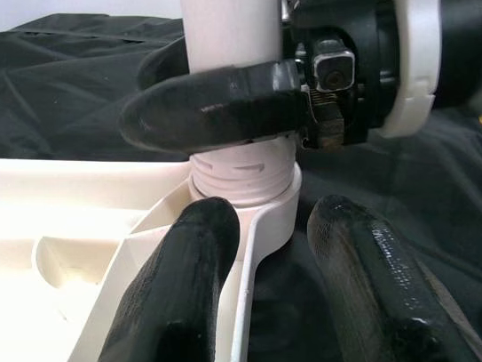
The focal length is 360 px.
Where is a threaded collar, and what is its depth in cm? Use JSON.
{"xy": [242, 173], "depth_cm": 15.6}
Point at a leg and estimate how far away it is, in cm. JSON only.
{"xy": [227, 18], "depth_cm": 11.6}
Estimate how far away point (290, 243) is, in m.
0.210
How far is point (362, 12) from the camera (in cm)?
11.4
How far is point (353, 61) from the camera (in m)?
0.114
